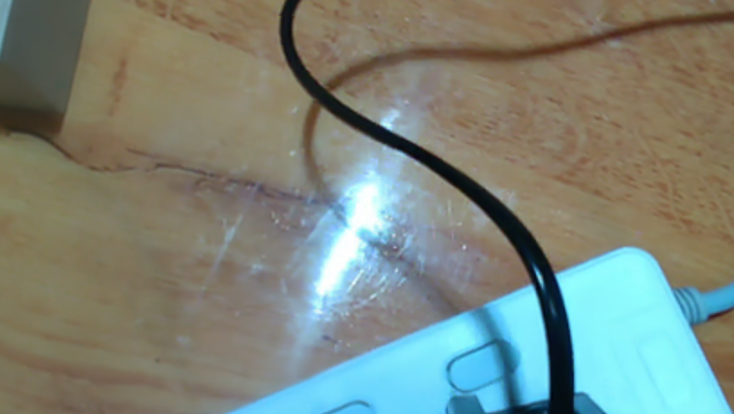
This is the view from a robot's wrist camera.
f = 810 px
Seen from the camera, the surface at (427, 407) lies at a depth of 191 mm.
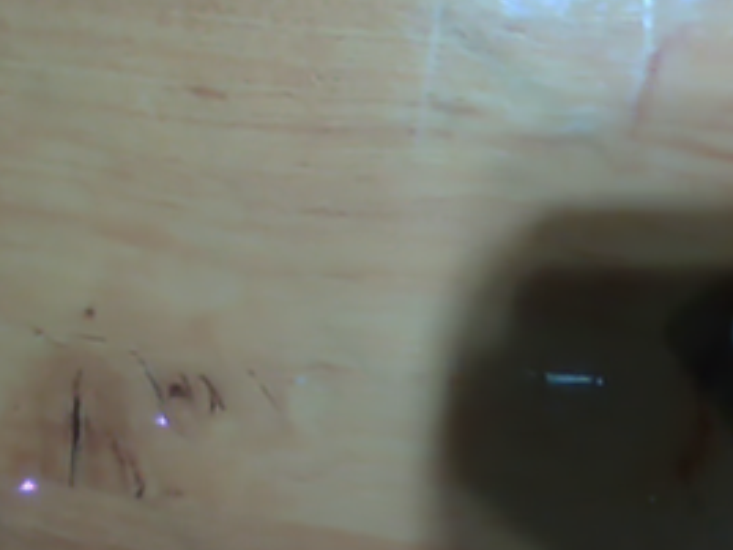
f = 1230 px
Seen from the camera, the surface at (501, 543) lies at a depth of 440 mm.
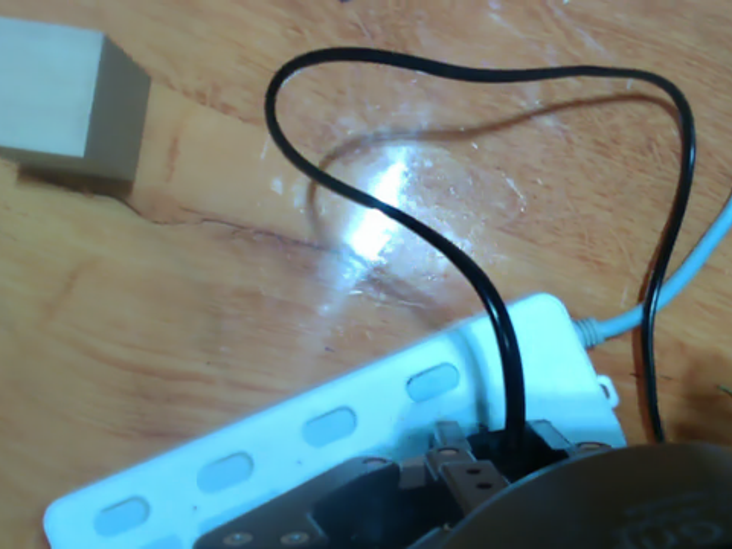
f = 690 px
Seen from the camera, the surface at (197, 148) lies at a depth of 305 mm.
